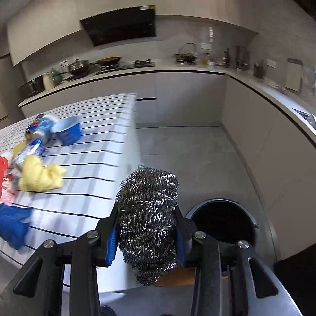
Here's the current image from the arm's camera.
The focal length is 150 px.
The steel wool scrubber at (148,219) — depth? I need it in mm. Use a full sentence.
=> From where the picture was taken, the steel wool scrubber at (148,219) is about 80 mm away.
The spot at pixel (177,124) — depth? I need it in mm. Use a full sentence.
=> From where the picture was taken, the spot at pixel (177,124) is about 1904 mm away.
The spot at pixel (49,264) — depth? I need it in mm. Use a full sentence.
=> From where the picture was taken, the spot at pixel (49,264) is about 41 mm away.
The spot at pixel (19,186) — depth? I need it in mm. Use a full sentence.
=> From where the picture was taken, the spot at pixel (19,186) is about 197 mm away.
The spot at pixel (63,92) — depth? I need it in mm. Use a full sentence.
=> From where the picture was taken, the spot at pixel (63,92) is about 1449 mm away.
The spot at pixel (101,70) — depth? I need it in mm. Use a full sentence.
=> From where the picture was taken, the spot at pixel (101,70) is about 1546 mm away.
